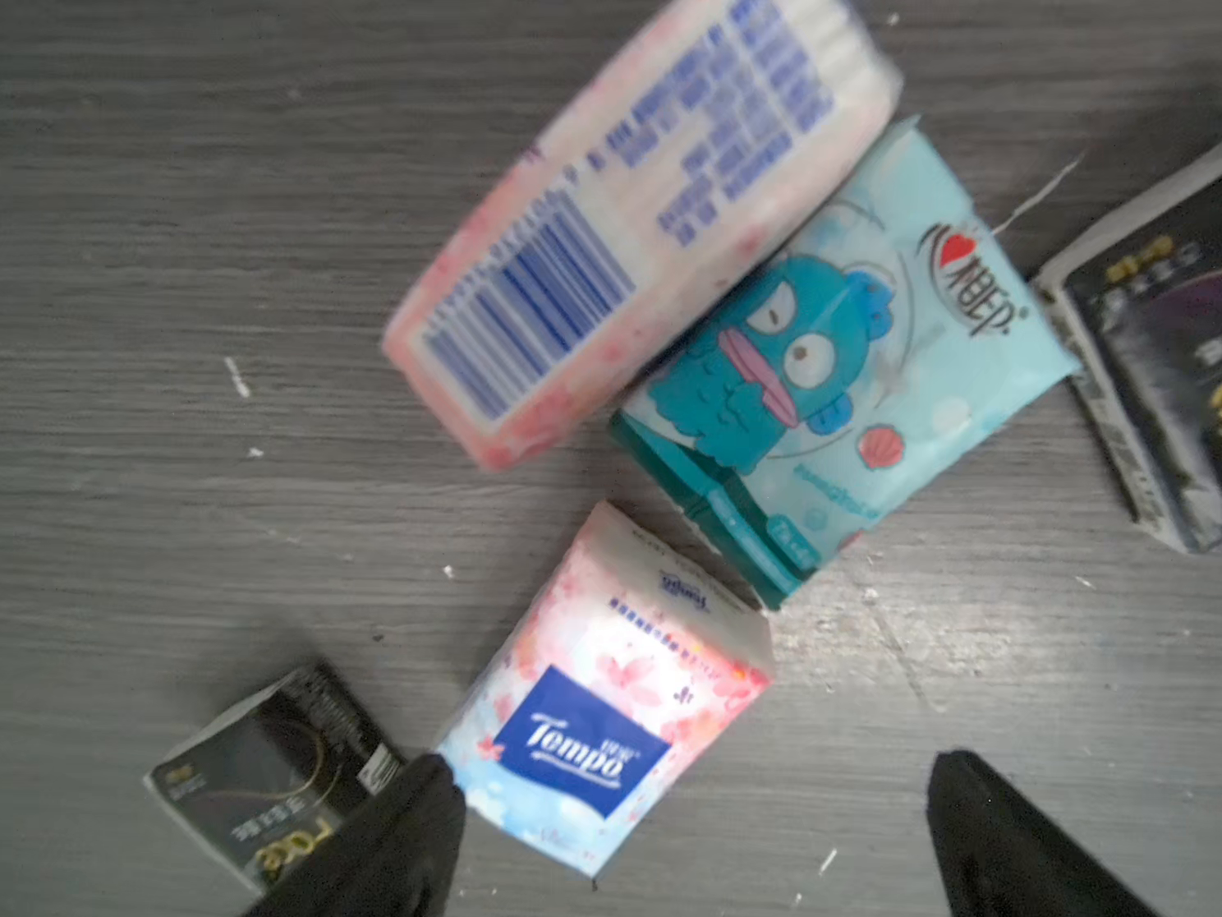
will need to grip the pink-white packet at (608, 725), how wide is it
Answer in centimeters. 5.1
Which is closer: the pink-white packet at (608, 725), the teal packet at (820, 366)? teal packet
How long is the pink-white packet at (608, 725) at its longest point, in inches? 3.0
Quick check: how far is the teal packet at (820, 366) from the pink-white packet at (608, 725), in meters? 0.086
